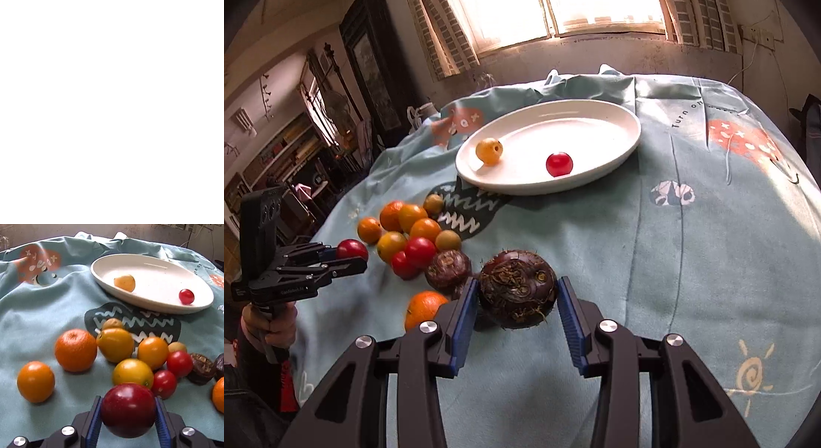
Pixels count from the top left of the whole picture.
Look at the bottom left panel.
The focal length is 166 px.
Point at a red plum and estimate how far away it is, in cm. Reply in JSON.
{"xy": [127, 408], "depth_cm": 9.3}
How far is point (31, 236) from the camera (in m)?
0.73
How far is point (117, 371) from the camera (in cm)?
15.0
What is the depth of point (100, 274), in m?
0.29
